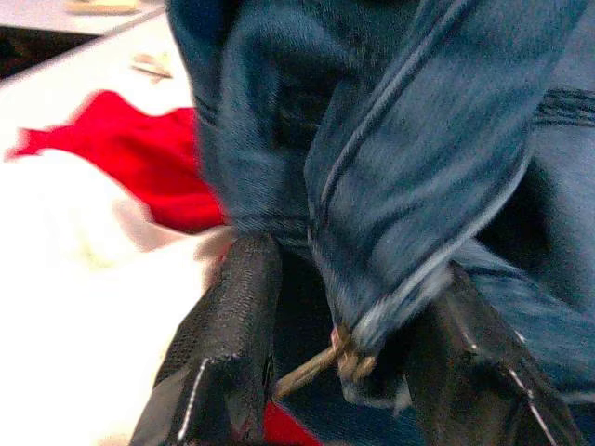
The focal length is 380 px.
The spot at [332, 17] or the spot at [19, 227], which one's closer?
the spot at [332, 17]

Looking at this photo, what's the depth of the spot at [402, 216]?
69 mm

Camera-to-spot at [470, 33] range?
64 mm

